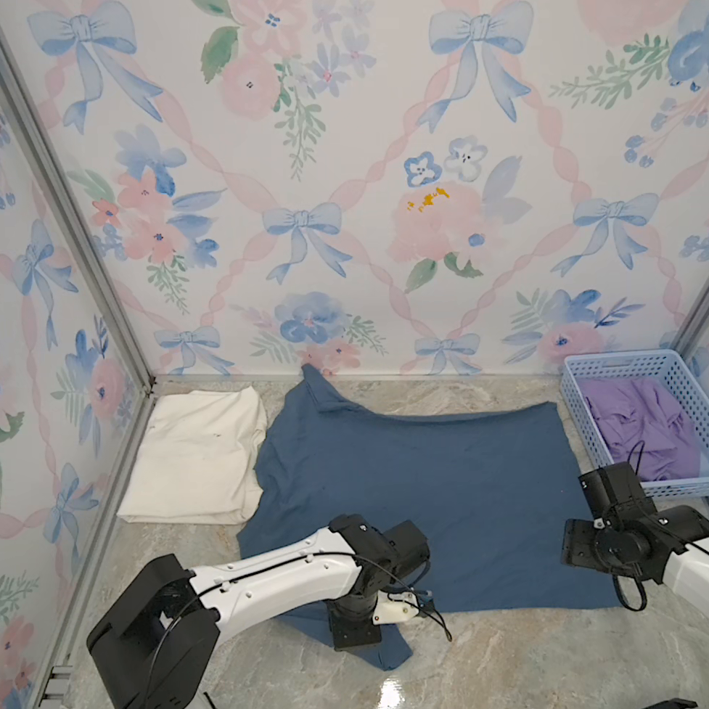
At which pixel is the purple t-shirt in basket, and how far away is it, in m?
(634, 417), 1.131 m
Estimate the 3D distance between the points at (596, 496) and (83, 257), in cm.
95.5
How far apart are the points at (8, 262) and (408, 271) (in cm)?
66.6
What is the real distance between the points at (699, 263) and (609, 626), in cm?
70.1
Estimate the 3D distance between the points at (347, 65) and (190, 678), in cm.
83.0
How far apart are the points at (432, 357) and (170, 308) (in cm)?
57.2
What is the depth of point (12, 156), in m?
0.829
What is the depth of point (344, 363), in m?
1.243
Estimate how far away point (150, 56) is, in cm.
78.9
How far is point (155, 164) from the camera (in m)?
0.901
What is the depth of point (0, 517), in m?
0.782
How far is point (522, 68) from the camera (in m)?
0.799
